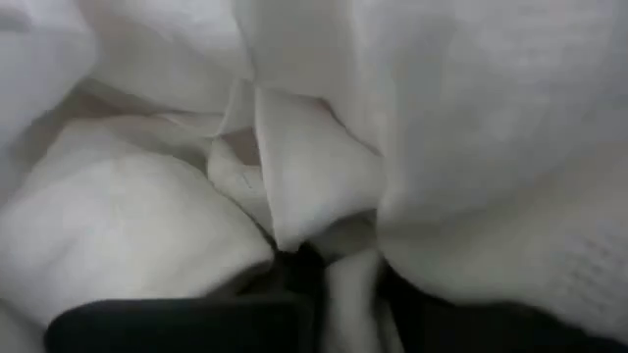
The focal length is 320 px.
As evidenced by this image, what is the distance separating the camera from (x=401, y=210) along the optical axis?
3.52 inches

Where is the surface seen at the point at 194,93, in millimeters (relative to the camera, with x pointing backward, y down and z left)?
(-123, -33, 47)

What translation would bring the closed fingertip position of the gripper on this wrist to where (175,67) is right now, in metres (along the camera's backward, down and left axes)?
(-0.012, -0.061, 0.064)

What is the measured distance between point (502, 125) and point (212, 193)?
8.6cm

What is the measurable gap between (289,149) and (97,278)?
0.211 ft

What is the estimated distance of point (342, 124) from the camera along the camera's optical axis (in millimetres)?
98

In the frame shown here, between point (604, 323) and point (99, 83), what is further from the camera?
point (99, 83)

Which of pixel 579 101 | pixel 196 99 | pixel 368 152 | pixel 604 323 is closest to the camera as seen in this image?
pixel 604 323

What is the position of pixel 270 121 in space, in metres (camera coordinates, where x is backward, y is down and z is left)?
(-0.098, -0.018, 0.014)

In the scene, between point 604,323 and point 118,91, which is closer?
point 604,323

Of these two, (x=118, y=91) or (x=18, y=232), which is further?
(x=118, y=91)

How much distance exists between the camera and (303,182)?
0.303 ft

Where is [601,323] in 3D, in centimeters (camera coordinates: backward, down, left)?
(-3.6, 1.6, -3.3)

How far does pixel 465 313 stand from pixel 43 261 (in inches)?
3.96

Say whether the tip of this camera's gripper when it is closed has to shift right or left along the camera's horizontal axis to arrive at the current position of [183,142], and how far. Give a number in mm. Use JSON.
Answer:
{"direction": "left", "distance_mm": 59}

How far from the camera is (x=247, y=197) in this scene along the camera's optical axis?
10.1 cm

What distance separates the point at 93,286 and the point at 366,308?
7.3 centimetres

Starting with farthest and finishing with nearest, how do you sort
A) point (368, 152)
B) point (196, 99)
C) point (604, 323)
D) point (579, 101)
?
point (196, 99), point (368, 152), point (579, 101), point (604, 323)

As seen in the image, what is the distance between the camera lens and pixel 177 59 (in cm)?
12.0

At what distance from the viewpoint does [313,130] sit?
9.8 cm

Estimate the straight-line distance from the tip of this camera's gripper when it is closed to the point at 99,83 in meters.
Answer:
0.114

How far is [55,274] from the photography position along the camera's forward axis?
0.084 metres

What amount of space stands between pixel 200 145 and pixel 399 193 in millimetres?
74

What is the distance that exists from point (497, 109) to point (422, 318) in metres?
0.051

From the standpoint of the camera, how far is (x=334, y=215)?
0.297 feet

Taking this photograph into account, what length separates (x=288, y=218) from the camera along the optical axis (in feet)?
0.298
